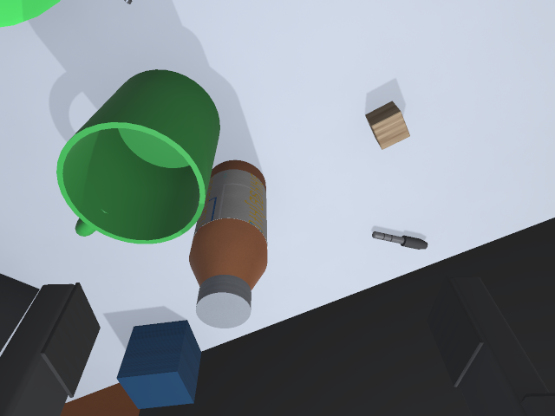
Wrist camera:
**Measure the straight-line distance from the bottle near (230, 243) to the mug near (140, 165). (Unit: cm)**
11.0

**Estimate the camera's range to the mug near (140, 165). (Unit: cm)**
28.0

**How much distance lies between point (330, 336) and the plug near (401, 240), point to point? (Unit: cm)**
40.9

